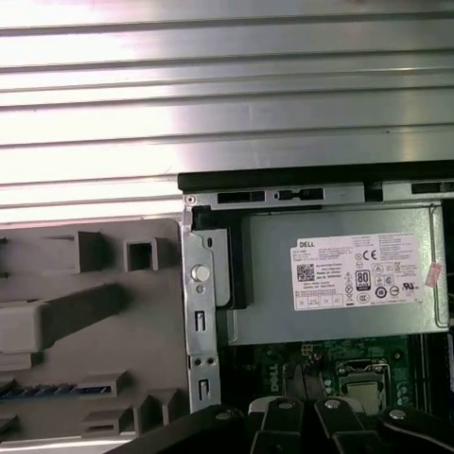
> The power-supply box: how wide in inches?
My estimate is 3.1 inches.
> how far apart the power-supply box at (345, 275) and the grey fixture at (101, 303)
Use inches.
It comes to 9.1 inches.
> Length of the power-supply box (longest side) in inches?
4.6 inches.
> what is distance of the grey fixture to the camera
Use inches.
The grey fixture sits about 13.2 inches away.
